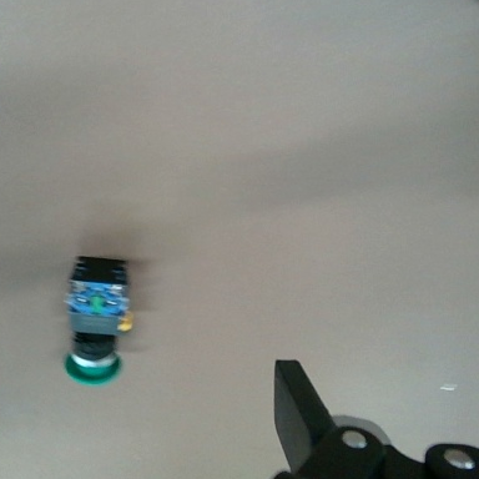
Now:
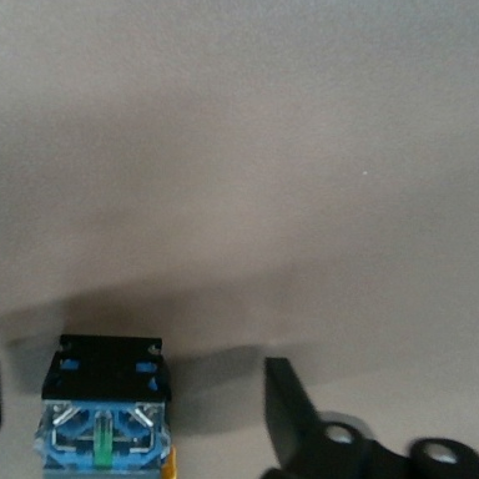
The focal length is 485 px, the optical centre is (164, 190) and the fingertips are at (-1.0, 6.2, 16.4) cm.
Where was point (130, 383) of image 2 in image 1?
[110, 276]
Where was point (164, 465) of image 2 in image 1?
[125, 315]
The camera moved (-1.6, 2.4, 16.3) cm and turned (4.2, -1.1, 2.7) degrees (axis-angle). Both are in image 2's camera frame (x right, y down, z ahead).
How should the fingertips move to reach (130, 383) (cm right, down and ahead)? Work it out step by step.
Match in image 1: (110, 276)
Lens distortion: small
Corrected for the turn = (110, 276) rotated by (-4.2, 1.1, -2.7) degrees = (124, 315)
Disparity in y = 315 − 383 = -68 px
Pixels from centre = 315 − 190 = 125 px
Depth = (focal length × move down − pixels from centre × move ahead) ÷ disparity = (485 × 2.4 − 125 × 16.3) ÷ (-68) = (1164 − 2037.5) ÷ (-68) = -873.5 ÷ (-68) = 12.8 cm
Right of the camera = (x − centre x) × depth ÷ focal length = (130 − 164) × 12.8 ÷ 485 = -0.9 cm
Down from the camera = (y − centre y) × depth ÷ focal length = (383 − 190) × 12.8 ÷ 485 = 5.1 cm
Offset = (right, down, depth) − fingertips = (-0.9, 5.1, 12.8) − (-1.0, 6.2, 16.4) = (0.1, -1.1, -3.6) cm
If I closed now, would that point be between the fingertips? maybe
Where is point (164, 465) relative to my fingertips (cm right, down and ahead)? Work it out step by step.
Match in image 1: (125, 315)
Lens distortion: small
Corrected for the turn = (125, 315) rotated by (-4.2, 1.1, -2.7) degrees = (141, 355)
Disparity in y = 355 − 465 = -110 px
Pixels from centre = 355 − 190 = 165 px
Depth = (focal length × move down − pixels from centre × move ahead) ÷ disparity = (485 × 2.4 − 165 × 16.3) ÷ (-110) = (1164 − 2689.5) ÷ (-110) = -1525.5 ÷ (-110) = 13.9 cm
Right of the camera = (x − centre x) × depth ÷ focal length = (164 − 164) × 13.9 ÷ 485 = 0.0 cm
Down from the camera = (y − centre y) × depth ÷ focal length = (465 − 190) × 13.9 ÷ 485 = 7.9 cm
Offset = (right, down, depth) − fingertips = (0.0, 7.9, 13.9) − (-1.0, 6.2, 16.4) = (1.0, 1.7, -2.5) cm
If I closed now, would that point be between the fingertips? maybe
